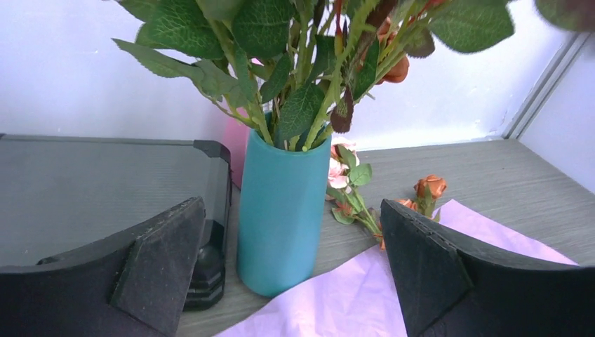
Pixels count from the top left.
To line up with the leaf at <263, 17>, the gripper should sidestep left.
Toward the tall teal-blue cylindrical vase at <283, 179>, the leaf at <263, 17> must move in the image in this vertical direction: down.
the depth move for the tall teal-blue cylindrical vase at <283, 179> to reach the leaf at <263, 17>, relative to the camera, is closer
